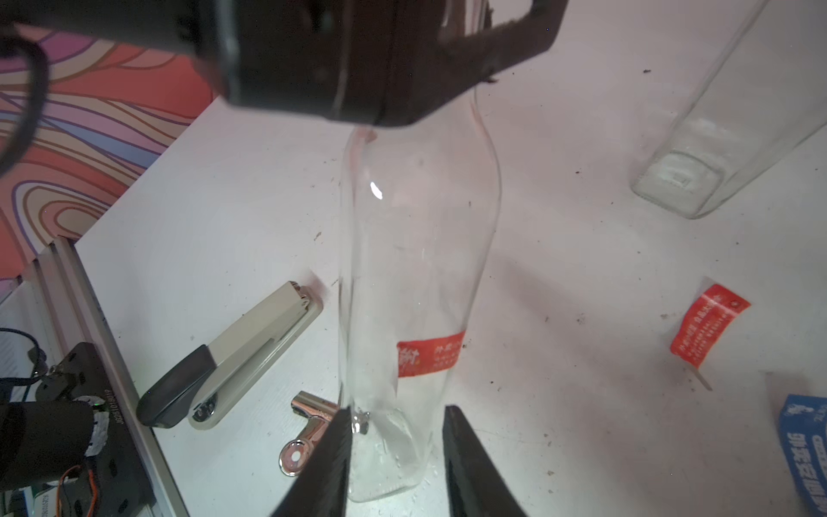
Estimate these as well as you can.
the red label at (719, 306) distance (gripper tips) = 24.2 centimeters
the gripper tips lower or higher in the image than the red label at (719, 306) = lower
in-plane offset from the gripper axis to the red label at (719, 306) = right 21.7 centimeters / down 2.8 centimeters
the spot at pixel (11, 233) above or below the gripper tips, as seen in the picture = above
